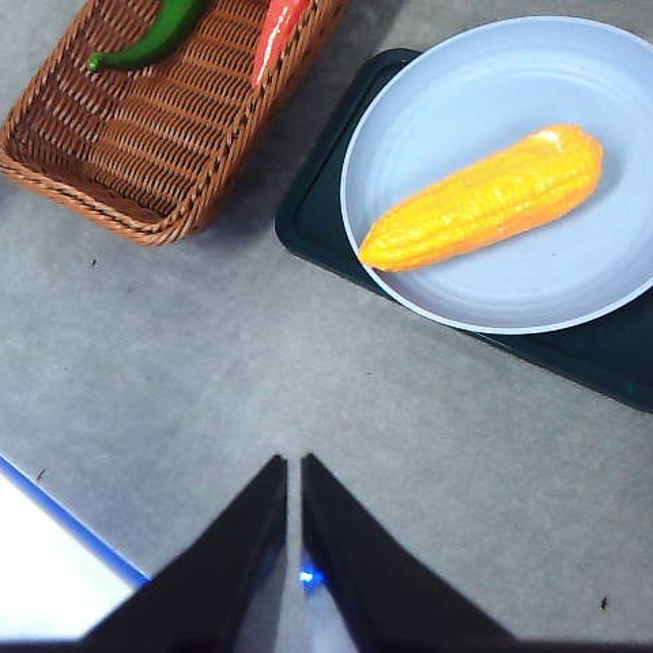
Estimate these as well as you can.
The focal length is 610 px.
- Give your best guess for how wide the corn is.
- approx. 0.043 meters
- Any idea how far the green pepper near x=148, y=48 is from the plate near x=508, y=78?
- approx. 0.261 meters
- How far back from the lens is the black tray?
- approx. 0.317 meters
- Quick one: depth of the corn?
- approx. 0.321 meters
